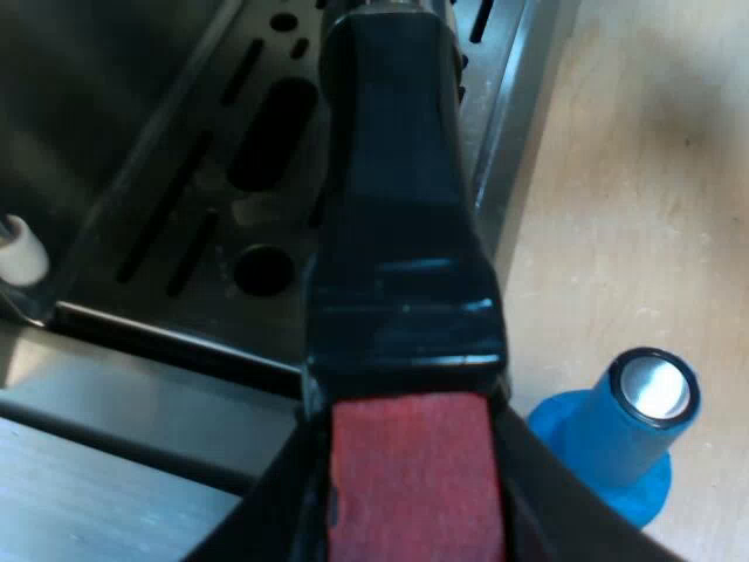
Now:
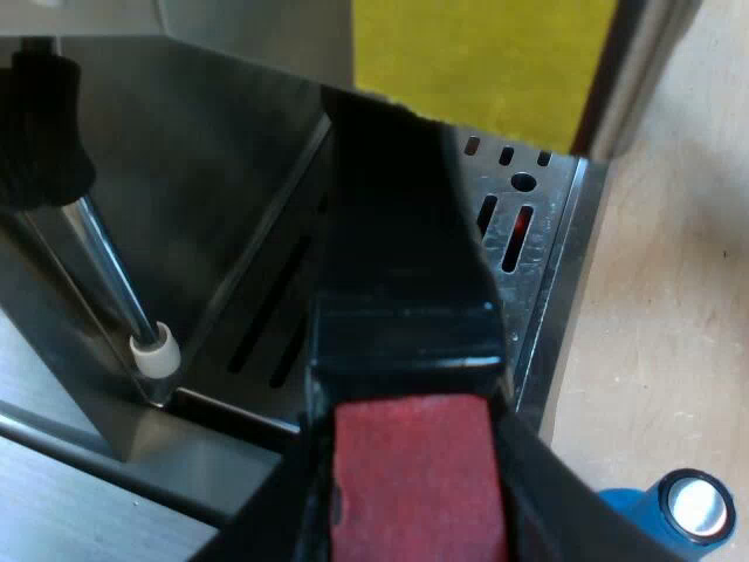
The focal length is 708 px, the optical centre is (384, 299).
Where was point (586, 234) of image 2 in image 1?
[528, 114]
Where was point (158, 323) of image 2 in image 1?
[9, 216]
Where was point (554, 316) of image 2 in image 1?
[492, 202]
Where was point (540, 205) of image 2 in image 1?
[474, 85]
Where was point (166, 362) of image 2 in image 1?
[29, 264]
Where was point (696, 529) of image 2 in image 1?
[655, 413]
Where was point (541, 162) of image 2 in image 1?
[476, 41]
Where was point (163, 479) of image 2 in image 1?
[43, 405]
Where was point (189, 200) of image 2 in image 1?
[41, 73]
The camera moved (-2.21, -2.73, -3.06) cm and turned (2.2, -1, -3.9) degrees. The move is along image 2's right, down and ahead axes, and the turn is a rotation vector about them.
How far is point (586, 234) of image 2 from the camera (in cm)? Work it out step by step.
Same point in image 1: (528, 114)
Lens distortion: small
With the camera's turn undone = (528, 114) rotated by (-2.2, 1, 3.9) degrees = (551, 153)
Parallax in y = 153 - 234 = -81 px
Pixels from centre = 153 - 299 = -146 px
Depth = (focal length * move down - pixels from centre * move ahead) / parallax = (708 * (-2.73) - (-146) * (-3.06)) / (-81) = (-1932.84 - 446.76) / (-81) = -2379.6 / (-81) = 29.4 cm
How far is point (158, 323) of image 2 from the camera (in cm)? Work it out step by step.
Same point in image 1: (9, 216)
Lens distortion: small
With the camera's turn undone = (9, 216) rotated by (-2.2, 1, 3.9) degrees = (32, 220)
Parallax in x = 32 - 158 = -126 px
Pixels from centre = 32 - 384 = -352 px
Depth = (focal length * move right - pixels from centre * move ahead) / parallax = (708 * (-2.21) - (-352) * (-3.06)) / (-126) = (-1564.68 - 1077.12) / (-126) = -2641.8 / (-126) = 21.0 cm
